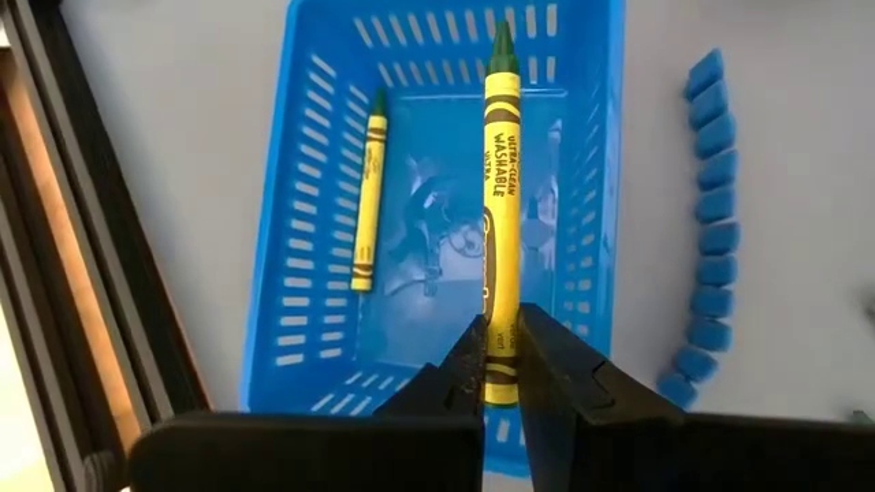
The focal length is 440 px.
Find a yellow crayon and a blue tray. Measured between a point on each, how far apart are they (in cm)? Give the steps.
Yellow crayon: pixel (378, 123), depth: about 19.5 cm
Blue tray: pixel (342, 343), depth: about 18.8 cm
Offset across the image: about 9.7 cm
Depth offset = 19.5 - 18.8 = 0.7 cm
Distance = sqrt(offset across the image^2 + depth offset^2) = sqrt(9.7^2 + 0.7^2) = 9.7 cm
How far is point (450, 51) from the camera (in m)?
0.171
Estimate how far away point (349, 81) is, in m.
0.184
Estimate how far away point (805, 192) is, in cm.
16.3
